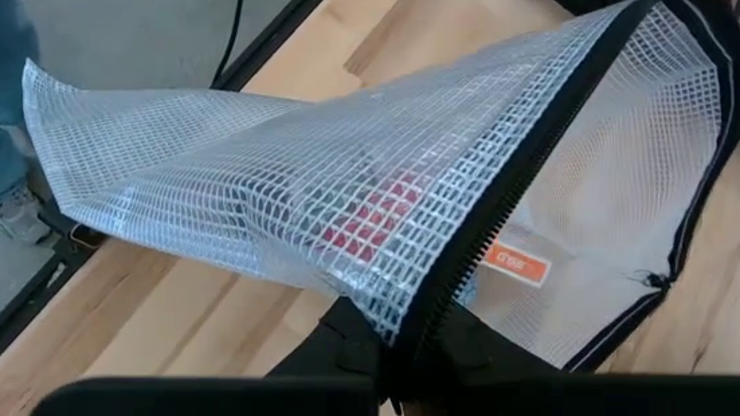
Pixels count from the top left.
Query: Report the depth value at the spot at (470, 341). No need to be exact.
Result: The spot at (470, 341) sits about 7 centimeters away.
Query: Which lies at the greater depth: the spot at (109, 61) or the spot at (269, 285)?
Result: The spot at (109, 61) lies farther out.
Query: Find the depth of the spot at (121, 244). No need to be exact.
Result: 31 centimeters or so.
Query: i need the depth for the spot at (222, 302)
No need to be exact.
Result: Its depth is about 32 centimeters.
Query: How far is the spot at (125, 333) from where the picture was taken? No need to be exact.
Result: The camera is 30 centimeters from the spot at (125, 333).
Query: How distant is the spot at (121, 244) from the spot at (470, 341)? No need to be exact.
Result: Roughly 31 centimeters in a straight line.
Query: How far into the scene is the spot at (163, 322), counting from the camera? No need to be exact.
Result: 31 centimeters.
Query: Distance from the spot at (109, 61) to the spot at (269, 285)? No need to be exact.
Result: About 107 centimeters.
